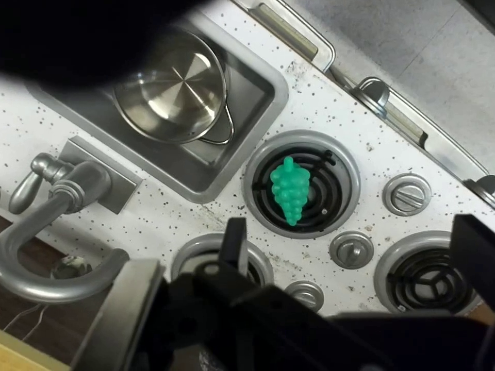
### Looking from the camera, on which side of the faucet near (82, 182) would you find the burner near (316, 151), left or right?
right

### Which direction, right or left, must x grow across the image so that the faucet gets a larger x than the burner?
left

